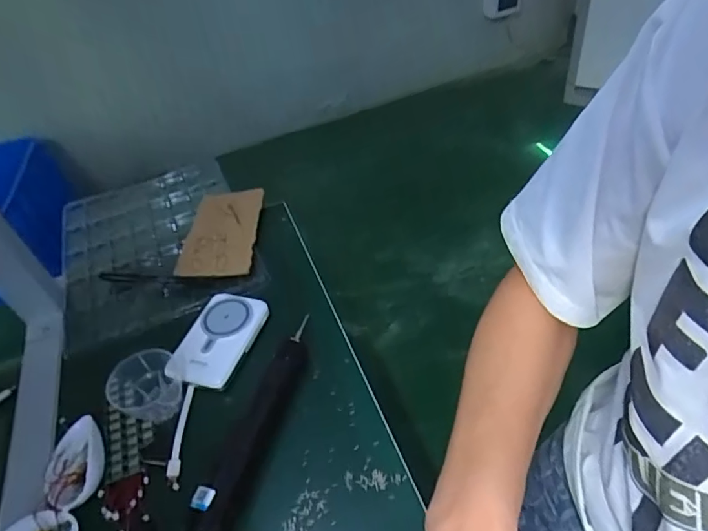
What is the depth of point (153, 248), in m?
0.672
